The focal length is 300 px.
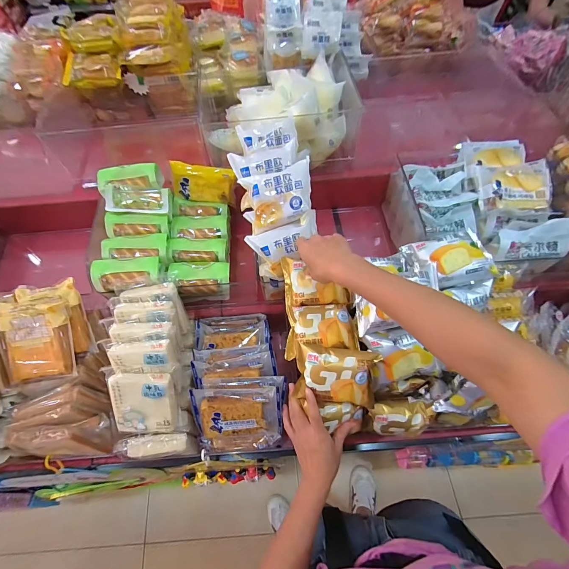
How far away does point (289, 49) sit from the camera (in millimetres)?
816

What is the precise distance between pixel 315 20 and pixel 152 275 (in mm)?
700

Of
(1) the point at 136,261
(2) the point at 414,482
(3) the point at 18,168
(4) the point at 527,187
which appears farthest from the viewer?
(2) the point at 414,482

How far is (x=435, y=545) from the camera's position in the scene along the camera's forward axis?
35.9 centimetres

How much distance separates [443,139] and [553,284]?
0.43m

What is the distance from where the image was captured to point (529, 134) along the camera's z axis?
2.845 feet

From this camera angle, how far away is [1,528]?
105.0 centimetres

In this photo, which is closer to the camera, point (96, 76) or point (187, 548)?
point (96, 76)

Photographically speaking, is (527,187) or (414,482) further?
(414,482)

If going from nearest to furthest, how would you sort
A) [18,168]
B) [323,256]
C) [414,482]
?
1. [323,256]
2. [18,168]
3. [414,482]

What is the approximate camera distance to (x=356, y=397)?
18.12 inches

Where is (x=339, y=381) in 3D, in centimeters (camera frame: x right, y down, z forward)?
(8.1, 15.1, 45.2)

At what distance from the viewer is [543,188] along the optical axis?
678mm

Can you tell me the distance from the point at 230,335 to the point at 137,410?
0.22m

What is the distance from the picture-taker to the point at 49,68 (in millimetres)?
846

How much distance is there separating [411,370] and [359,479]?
2.960 ft

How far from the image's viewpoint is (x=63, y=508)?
1158 mm

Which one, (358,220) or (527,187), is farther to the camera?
(358,220)

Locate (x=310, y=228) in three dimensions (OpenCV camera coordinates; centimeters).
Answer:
(4.6, -9.9, 58.2)

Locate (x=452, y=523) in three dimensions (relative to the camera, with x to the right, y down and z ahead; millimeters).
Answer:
(285, 411, 499)

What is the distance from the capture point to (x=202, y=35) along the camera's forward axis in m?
0.91

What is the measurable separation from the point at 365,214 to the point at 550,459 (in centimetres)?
69.9

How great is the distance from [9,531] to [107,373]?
4.322 feet
